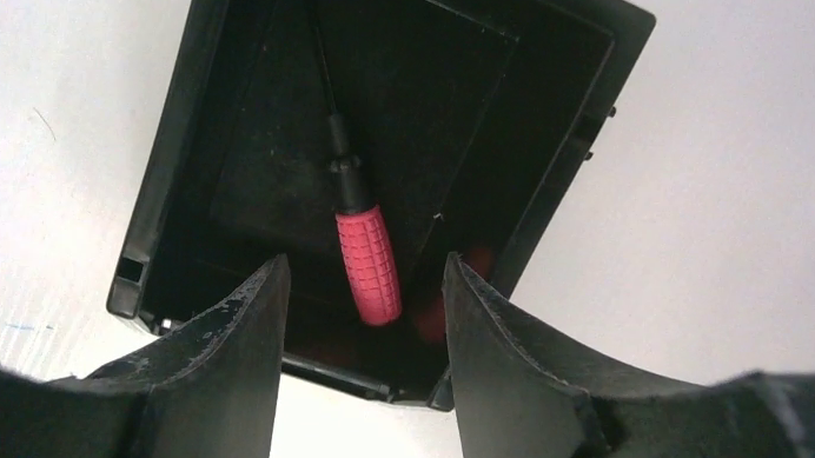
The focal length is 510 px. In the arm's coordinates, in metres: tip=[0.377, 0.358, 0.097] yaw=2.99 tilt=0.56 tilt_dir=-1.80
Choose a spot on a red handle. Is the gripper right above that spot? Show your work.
Red handle: at (368, 264)
Where the gripper would land: (361, 202)
Error right in the picture ≈ 0.003 m
Error up in the picture ≈ -0.026 m
Picture right, in the arm's axes = (cos(yaw), sin(yaw)) = (cos(2.99), sin(2.99)) = (-0.989, 0.151)
Picture up, in the arm's axes = (-sin(yaw), cos(yaw)) = (-0.151, -0.989)
Move = error right * picture right + error up * picture up = 0.003 * (-0.989, 0.151) + (-0.026) * (-0.151, -0.989) = (0.001, 0.026) m
Goal = tip + move = (0.377, 0.358) + (0.001, 0.026) = (0.378, 0.384) m
Length of the move = sqrt(0.001^2 + 0.026^2) = 0.026 m
Lined up (within 0.02 m)? 0.026 >= 0.02, so no
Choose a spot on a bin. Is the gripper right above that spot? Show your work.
Bin: at (199, 117)
Where the gripper would land: (361, 202)
Error right in the picture ≈ -0.048 m
Error up in the picture ≈ 0.042 m
Picture right, in the arm's axes = (cos(yaw), sin(yaw)) = (cos(2.99), sin(2.99)) = (-0.989, 0.151)
Picture up, in the arm's axes = (-sin(yaw), cos(yaw)) = (-0.151, -0.989)
Move = error right * picture right + error up * picture up = -0.048 * (-0.989, 0.151) + 0.042 * (-0.151, -0.989) = (0.041, -0.049) m
Goal = tip + move = (0.377, 0.358) + (0.041, -0.049) = (0.418, 0.309) m
Length of the move = sqrt(0.041^2 + (-0.049)^2) = 0.064 m
Lined up (within 0.02 m)? 0.064 >= 0.02, so no
